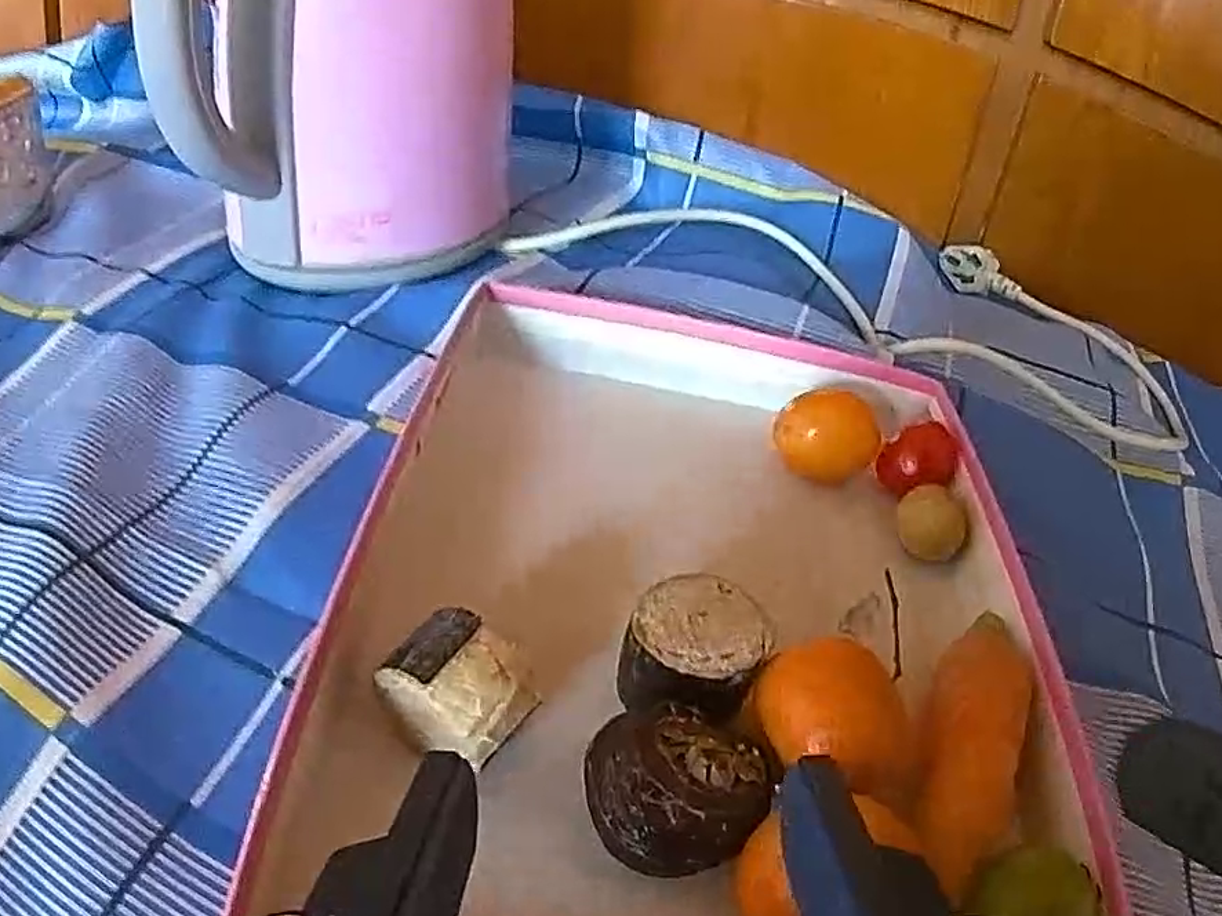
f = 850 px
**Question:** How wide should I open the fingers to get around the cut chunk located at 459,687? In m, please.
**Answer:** Something like 0.031 metres.

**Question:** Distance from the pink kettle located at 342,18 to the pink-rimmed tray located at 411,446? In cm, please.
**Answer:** Around 18.4 centimetres, point to point.

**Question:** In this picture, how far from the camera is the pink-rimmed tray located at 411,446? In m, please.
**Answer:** Estimated at 0.238 metres.

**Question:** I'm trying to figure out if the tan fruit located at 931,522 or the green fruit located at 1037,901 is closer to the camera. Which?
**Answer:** The green fruit is closer to the camera.

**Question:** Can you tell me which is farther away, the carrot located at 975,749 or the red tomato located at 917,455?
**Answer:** Probably the red tomato.

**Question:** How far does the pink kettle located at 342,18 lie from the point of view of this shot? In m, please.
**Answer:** The pink kettle located at 342,18 sits about 0.267 metres away.

